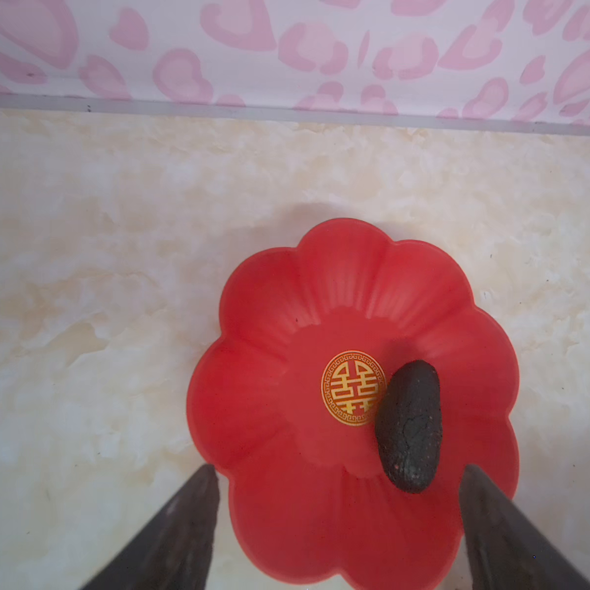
Prompt: If this photo were flipped left-to-right, on which side would the dark avocado at (409, 428) appear, right or left?
Response: Left.

Prompt: A vertical line starts at the photo's centre and slides sideways. To reach a side edge without ever crossing the dark avocado at (409, 428), which way should it slide, left or right?
Response: Left.

